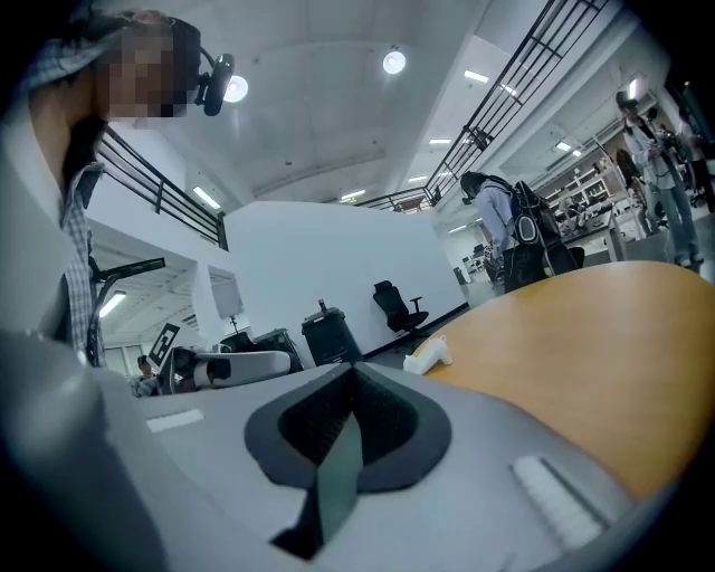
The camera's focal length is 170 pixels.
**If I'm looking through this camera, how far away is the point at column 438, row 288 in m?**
2.80 meters

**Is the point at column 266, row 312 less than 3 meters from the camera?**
yep

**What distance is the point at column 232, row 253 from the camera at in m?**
2.34 meters

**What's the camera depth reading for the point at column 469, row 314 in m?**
0.72 meters

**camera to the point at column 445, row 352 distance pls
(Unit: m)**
0.44 meters

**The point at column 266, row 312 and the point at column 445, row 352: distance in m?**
2.46 meters

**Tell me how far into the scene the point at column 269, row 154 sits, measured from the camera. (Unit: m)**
3.37 meters

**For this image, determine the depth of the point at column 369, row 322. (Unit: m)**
2.53 meters

